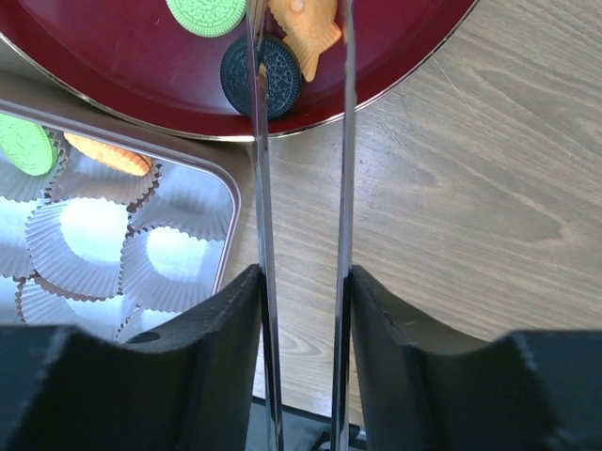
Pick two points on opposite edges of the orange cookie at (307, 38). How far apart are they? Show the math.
Real size: about 3.1 cm
Edge pixels: (284, 41), (341, 34)
Size in pixels = sqrt((341 - 284)^2 + (41 - 34)^2) = 57 px
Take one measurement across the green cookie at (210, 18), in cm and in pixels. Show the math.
Real size: about 3.5 cm
Edge pixels: (176, 18), (241, 18)
Size in pixels = 241 - 176 = 65 px
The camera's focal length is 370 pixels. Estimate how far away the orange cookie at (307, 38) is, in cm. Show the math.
Distance = focal length * real size / size in pixels = 370 * 3.1 / 57 = 20.1 cm
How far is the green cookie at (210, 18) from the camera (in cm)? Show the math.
Distance = focal length * real size / size in pixels = 370 * 3.5 / 65 = 19.9 cm
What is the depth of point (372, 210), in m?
0.26
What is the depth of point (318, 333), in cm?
30.6
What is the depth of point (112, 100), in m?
0.20
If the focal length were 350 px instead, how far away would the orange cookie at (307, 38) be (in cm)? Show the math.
Distance = focal length * real size / size in pixels = 350 * 3.1 / 57 = 19.0 cm
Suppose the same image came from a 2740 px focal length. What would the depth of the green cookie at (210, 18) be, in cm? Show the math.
Distance = focal length * real size / size in pixels = 2740 * 3.5 / 65 = 147.5 cm
